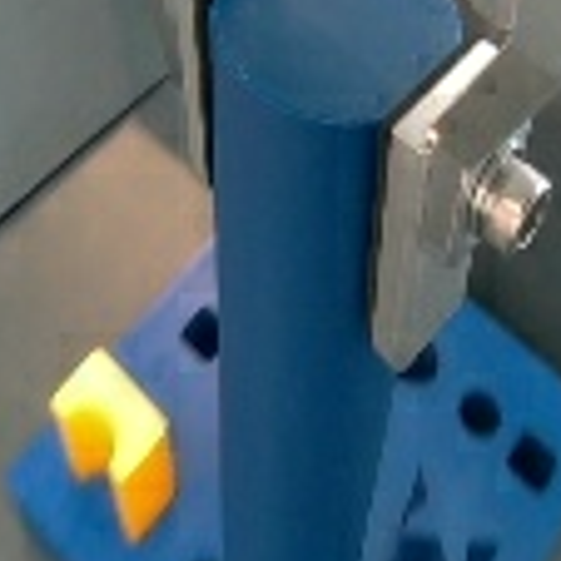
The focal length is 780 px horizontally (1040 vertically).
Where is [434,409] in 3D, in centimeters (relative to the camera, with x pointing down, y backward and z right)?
(5.2, -41.2, 8.2)

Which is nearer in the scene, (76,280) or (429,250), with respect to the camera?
(429,250)

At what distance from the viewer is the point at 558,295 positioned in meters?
0.433

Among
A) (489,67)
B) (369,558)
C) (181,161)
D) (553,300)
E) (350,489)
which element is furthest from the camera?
(181,161)

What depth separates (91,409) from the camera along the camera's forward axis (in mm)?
357

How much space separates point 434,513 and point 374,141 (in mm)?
242

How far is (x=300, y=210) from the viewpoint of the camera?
0.121 metres

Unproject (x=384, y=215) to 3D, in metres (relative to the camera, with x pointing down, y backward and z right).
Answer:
(-0.007, -0.120, 0.016)

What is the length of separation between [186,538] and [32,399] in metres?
0.145

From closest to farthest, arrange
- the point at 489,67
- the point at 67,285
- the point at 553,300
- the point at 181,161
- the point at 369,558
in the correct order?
the point at 489,67, the point at 369,558, the point at 553,300, the point at 67,285, the point at 181,161

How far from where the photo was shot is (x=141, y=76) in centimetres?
58.1

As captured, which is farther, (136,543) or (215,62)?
(136,543)

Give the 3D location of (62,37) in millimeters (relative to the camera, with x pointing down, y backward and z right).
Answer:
(-126, -552, -152)

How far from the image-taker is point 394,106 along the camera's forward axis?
114 mm

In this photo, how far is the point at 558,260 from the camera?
42.6 centimetres

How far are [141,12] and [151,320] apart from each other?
0.723ft

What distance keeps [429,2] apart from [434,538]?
0.775 feet

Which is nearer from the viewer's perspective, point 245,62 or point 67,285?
point 245,62

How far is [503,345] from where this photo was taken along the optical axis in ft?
1.415

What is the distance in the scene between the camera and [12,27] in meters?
0.535

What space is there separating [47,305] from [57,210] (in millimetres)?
59

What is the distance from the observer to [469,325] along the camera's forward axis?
43.7 cm
